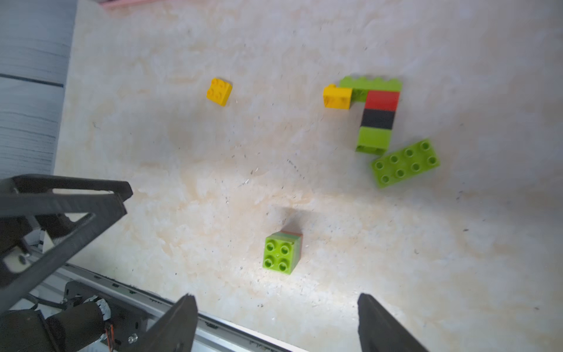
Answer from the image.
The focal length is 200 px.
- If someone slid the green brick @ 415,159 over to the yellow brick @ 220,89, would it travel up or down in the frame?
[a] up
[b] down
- a
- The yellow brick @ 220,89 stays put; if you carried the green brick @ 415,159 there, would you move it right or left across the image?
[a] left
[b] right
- a
